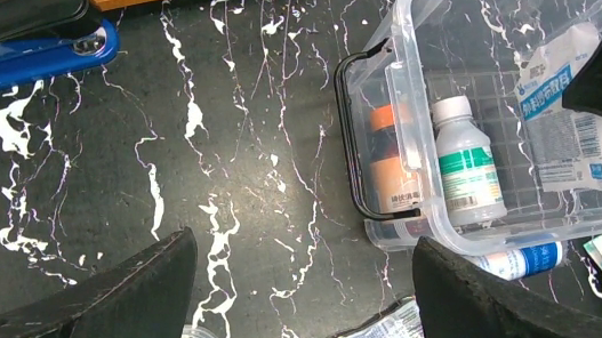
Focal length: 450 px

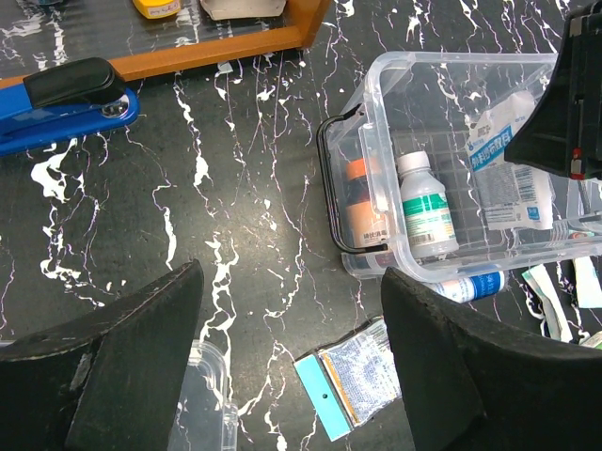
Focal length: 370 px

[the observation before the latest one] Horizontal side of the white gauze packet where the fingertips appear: left
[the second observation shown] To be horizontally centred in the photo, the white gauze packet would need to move left.
